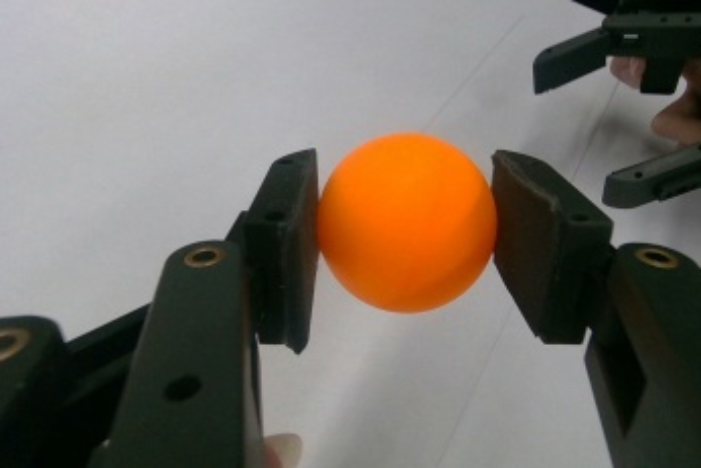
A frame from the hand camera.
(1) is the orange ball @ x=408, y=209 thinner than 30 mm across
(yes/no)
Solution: no
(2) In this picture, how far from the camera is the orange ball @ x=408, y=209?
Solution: about 91 mm
